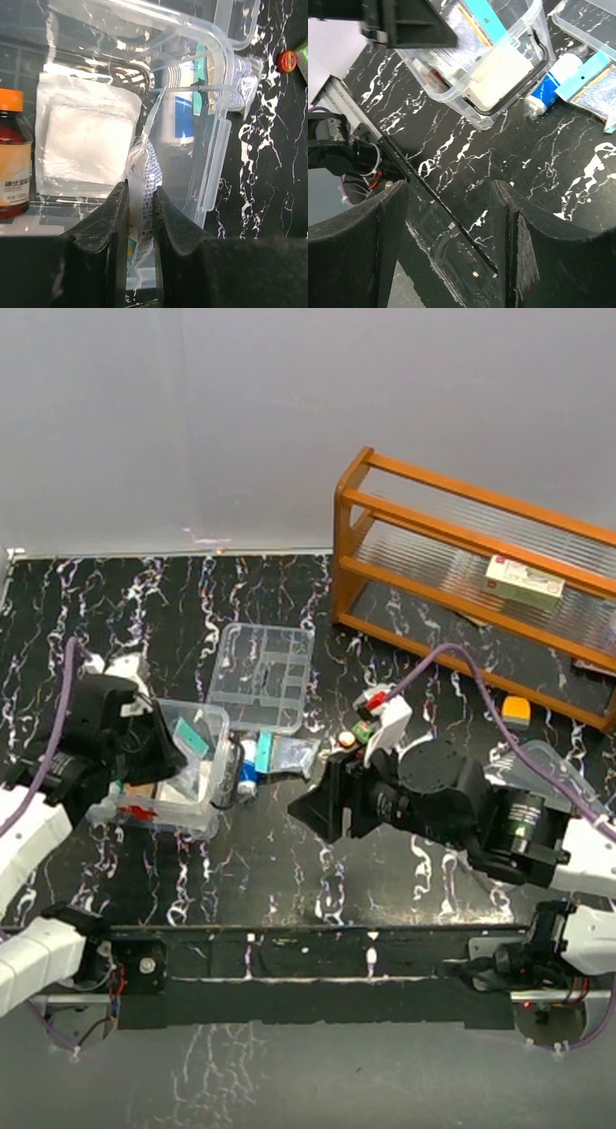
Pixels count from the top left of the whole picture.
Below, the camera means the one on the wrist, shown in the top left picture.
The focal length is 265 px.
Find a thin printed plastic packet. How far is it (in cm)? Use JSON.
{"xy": [148, 170], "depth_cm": 13.3}
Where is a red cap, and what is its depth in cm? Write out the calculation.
Location: (286, 60)
Edge pixels: (286, 50), (286, 73)
Size in the image = 73 - 50 = 23 px
Actual size ≈ 2.7 cm
Depth = focal length × actual size / size in the image = 265 × 2.7 / 23 = 31.1 cm
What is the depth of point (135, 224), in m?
0.13
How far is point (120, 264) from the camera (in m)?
0.08
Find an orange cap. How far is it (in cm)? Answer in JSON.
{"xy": [2, 99], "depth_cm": 19.3}
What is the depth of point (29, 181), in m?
0.22
